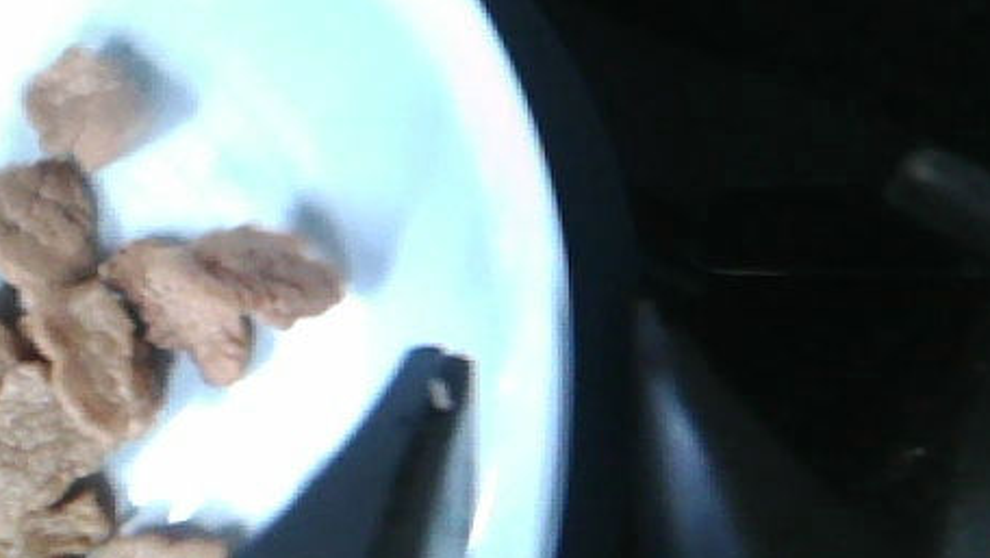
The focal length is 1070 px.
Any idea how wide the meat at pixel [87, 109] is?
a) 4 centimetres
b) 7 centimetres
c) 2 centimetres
c
